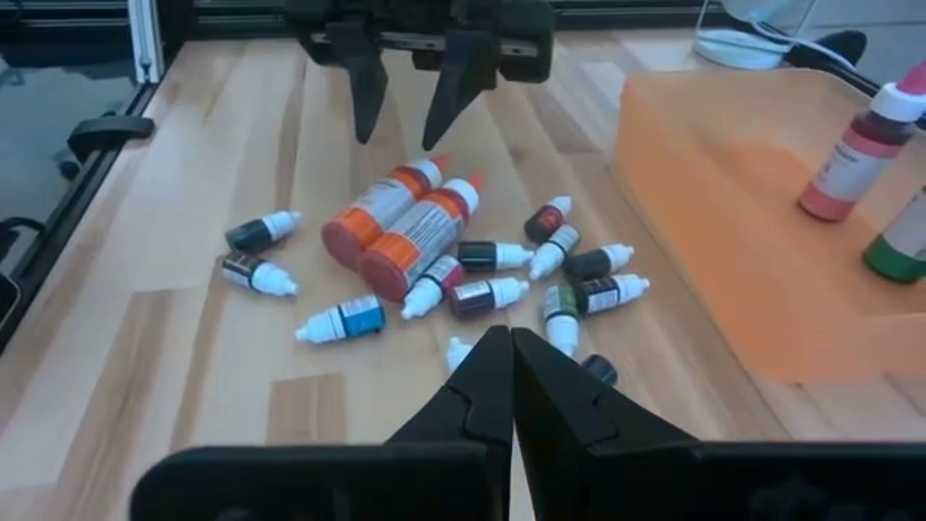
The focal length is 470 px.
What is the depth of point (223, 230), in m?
0.32
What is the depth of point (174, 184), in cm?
35.8
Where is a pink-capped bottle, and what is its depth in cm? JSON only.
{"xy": [878, 132], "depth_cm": 30.9}
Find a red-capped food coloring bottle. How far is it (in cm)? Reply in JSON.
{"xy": [423, 233], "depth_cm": 28.2}
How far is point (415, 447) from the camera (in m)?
0.04
